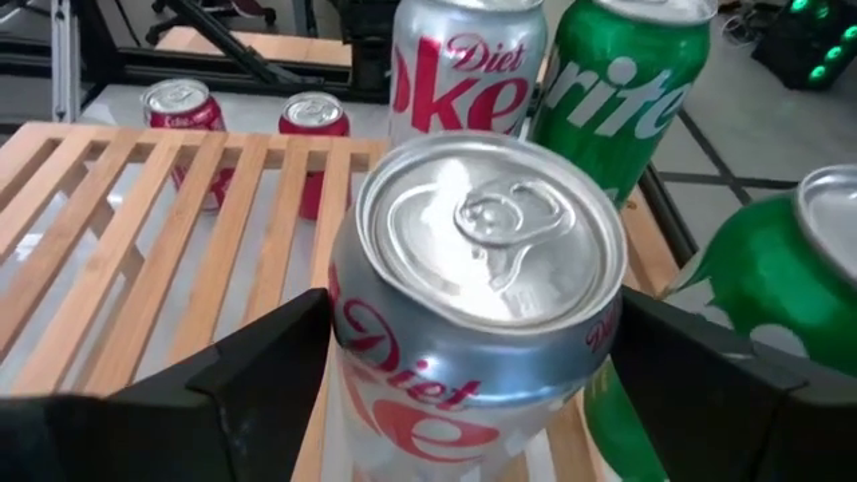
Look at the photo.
Horizontal side of the fingertips where the red can seen at (x=314, y=115) appears: left
The red can seen at (x=314, y=115), as compared with the silver-and-red can seen at (x=480, y=260), is found further to the left in the image.
Left/right direction to push the red can seen at (x=314, y=115) to the silver can seen at (x=469, y=42): right.
Pushing the silver can seen at (x=469, y=42) to the red can seen at (x=314, y=115) moves it, in depth from the camera, farther
toward the silver-and-red can seen at (x=480, y=260), the camera-relative depth direction for the silver can seen at (x=469, y=42): closer
Looking at the image, the red can seen at (x=314, y=115) is positioned relative to the silver-and-red can seen at (x=480, y=260) in this vertical direction: up.
Toward the silver can seen at (x=469, y=42), the silver-and-red can seen at (x=480, y=260) must move in the image in this vertical direction: up.
